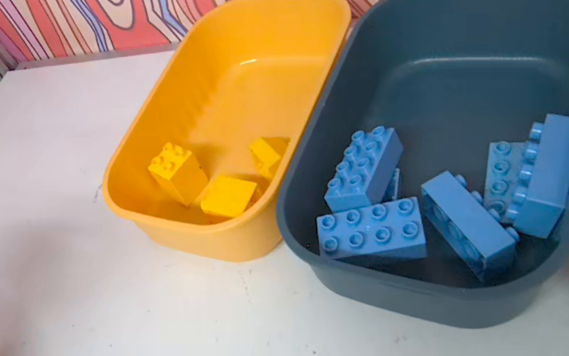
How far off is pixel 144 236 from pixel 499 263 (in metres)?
0.286

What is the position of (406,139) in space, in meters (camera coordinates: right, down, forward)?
(0.092, -0.026, 0.423)

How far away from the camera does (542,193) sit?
0.310m

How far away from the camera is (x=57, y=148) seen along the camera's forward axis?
1.876 ft

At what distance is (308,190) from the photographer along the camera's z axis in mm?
366

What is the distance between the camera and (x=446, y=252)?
354 millimetres

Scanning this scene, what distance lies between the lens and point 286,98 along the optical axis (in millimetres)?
495

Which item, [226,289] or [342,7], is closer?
[226,289]

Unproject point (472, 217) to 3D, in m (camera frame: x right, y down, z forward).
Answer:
(0.112, 0.025, 0.329)

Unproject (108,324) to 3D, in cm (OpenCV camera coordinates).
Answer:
(-15.1, 11.7, 39.4)

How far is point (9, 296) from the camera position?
44.8 centimetres

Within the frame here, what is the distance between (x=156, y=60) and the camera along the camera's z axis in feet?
2.020

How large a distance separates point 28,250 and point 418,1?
421 mm

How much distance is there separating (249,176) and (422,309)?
19.9 centimetres

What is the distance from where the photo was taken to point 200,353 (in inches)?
14.00

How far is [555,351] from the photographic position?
0.989ft

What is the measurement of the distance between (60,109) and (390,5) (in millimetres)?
419

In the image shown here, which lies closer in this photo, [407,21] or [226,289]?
[226,289]

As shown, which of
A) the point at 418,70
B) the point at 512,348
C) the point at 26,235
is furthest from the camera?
the point at 26,235

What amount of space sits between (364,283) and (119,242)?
25.2 centimetres

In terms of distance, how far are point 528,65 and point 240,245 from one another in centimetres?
25.7

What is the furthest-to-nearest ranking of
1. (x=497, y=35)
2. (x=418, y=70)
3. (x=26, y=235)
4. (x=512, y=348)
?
(x=26, y=235)
(x=418, y=70)
(x=497, y=35)
(x=512, y=348)

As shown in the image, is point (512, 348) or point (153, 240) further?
point (153, 240)
